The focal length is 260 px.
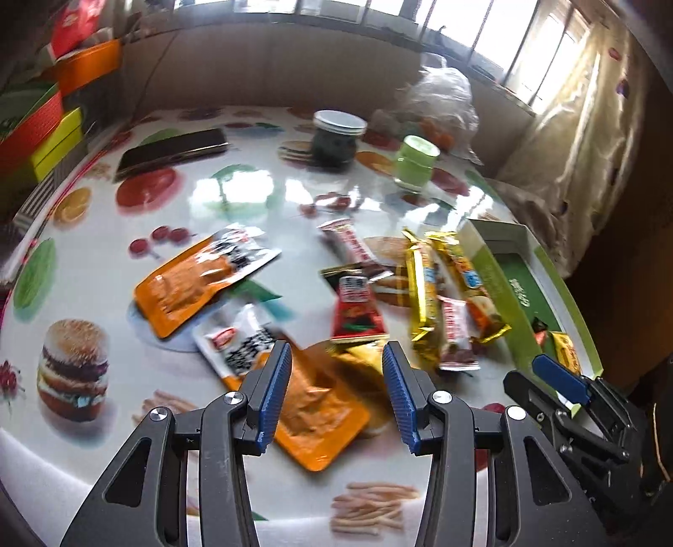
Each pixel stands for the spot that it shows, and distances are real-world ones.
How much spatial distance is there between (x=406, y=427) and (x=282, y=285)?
5.80 inches

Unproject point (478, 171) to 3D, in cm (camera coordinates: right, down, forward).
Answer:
(44.0, -34.0, 64.9)

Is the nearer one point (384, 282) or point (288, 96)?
point (384, 282)

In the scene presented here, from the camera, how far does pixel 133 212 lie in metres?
0.205

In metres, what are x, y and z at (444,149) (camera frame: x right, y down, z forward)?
(0.234, -0.284, 0.462)

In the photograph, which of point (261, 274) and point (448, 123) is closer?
point (261, 274)

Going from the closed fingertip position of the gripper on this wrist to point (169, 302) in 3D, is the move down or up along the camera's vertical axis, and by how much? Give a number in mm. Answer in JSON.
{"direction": "up", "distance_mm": 20}

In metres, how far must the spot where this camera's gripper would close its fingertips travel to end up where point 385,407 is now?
0.069

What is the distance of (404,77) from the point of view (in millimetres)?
434

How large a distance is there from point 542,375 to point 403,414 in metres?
0.153

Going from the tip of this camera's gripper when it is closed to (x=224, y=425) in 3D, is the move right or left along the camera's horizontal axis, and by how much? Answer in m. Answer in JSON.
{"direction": "left", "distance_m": 0.030}

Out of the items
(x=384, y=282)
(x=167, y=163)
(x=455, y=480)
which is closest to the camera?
(x=455, y=480)

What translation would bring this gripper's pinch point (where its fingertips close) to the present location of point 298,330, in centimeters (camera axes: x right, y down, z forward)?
(-2.5, -0.1, 5.0)

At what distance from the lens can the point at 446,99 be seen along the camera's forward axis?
0.362 meters

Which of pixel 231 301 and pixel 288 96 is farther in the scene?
pixel 288 96

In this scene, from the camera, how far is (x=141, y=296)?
6.19 inches

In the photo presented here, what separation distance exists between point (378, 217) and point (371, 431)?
0.697 ft

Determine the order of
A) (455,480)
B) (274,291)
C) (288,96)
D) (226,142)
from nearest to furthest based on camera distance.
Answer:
1. (455,480)
2. (274,291)
3. (226,142)
4. (288,96)

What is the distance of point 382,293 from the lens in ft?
0.708

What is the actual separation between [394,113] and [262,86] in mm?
283

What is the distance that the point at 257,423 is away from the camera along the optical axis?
0.065m

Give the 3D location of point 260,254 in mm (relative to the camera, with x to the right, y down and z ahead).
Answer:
(-62, -23, 209)

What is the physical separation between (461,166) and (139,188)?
55.4 centimetres

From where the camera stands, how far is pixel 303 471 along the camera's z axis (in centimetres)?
12.6

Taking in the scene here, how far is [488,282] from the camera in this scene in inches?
9.13

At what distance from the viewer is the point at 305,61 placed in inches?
15.39

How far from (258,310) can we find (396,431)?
12.7cm
